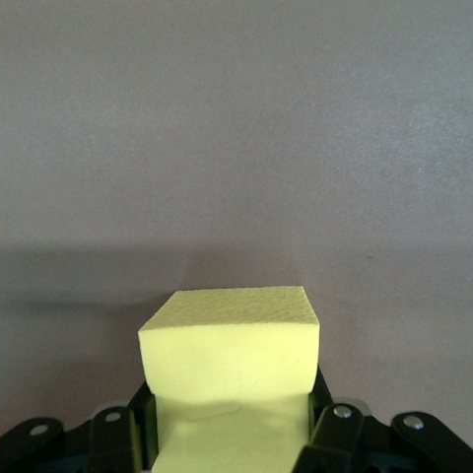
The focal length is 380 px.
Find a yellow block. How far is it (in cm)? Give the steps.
Location: (231, 354)
Edge pixels: (146, 379), (313, 379)
Apparent size = 313 - 146 = 167 px
Actual size: about 5.4 cm
Distance = focal length * actual size / apparent size = 380 * 5.4 / 167 = 12.3 cm
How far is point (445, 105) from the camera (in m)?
0.173
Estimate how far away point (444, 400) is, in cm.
18.6
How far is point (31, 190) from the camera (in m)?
0.180
